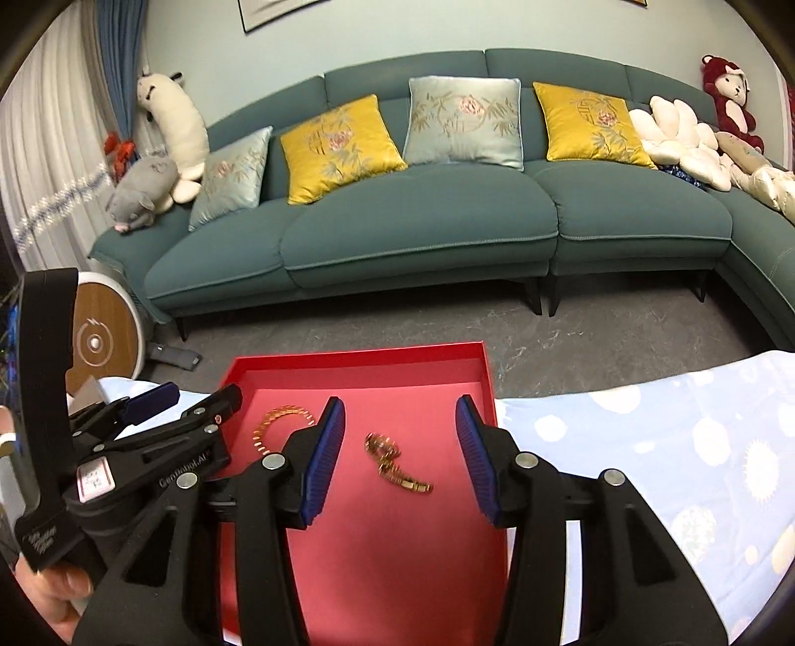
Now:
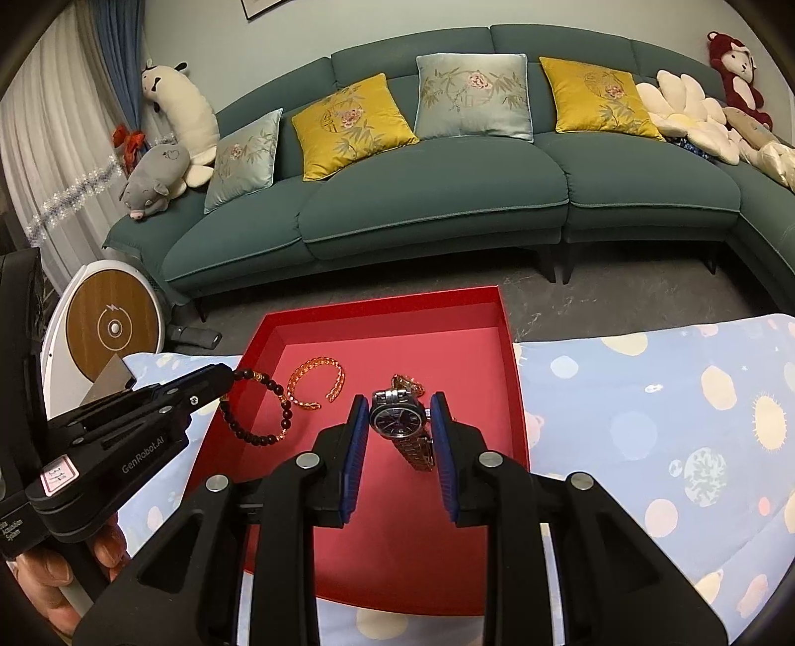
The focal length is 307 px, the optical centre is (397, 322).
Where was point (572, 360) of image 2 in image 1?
[559, 419]
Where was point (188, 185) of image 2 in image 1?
[174, 200]
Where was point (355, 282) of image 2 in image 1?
[337, 309]
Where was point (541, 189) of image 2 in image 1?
[530, 221]
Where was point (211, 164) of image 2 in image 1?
[199, 180]
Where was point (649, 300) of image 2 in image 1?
[637, 332]
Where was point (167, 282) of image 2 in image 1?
[149, 300]
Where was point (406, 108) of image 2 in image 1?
[396, 132]
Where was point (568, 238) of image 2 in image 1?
[556, 270]
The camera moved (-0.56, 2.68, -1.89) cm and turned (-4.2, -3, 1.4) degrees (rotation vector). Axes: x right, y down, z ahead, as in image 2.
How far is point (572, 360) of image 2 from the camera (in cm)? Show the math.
Match in image 1: (559, 419)
Lens distortion: too large to triangulate
Depth ≈ 23.0 cm
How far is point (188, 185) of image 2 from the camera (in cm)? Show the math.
Match in image 1: (174, 200)
Lens distortion: too large to triangulate
Depth ≈ 106.6 cm
